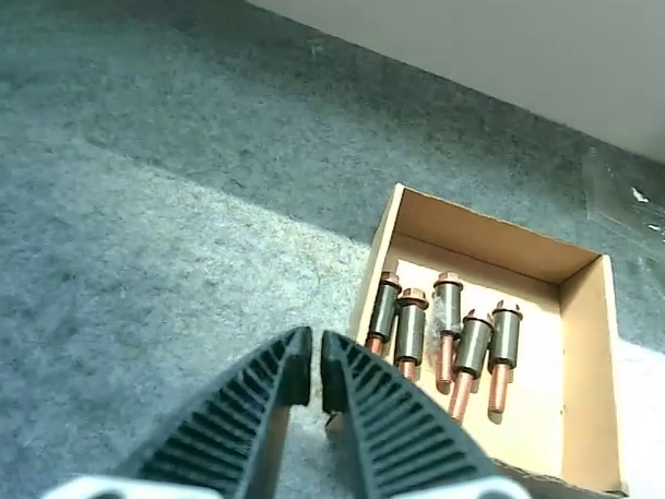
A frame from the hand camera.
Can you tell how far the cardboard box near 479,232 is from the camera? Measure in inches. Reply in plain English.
Relative to the camera, the cardboard box near 479,232 sits at a depth of 13.3 inches.
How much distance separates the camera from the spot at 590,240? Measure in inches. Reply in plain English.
The camera is separated from the spot at 590,240 by 15.7 inches.
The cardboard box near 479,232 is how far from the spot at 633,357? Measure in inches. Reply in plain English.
The vector from the spot at 633,357 to the cardboard box near 479,232 has a length of 5.7 inches.
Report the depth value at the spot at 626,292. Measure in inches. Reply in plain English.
Seen from the camera, the spot at 626,292 lies at a depth of 14.9 inches.
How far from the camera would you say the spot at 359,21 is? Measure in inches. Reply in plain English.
The camera sees the spot at 359,21 at a depth of 17.9 inches.
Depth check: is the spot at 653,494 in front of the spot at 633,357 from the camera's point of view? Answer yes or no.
Yes.
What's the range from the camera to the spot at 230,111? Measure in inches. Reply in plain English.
The spot at 230,111 sits 15.5 inches from the camera.
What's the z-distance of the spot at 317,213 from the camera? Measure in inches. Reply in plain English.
The spot at 317,213 is at a depth of 14.1 inches.
